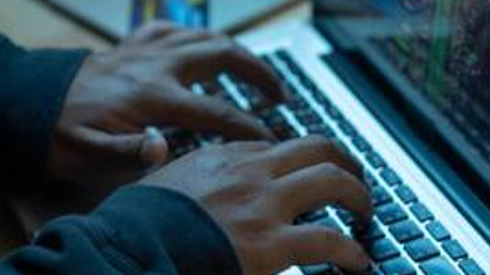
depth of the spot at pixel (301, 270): 4.2 feet
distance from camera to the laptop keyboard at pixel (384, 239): 4.2 feet
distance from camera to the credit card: 5.1 feet
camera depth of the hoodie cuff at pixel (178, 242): 4.0 feet
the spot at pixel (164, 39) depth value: 4.7 feet
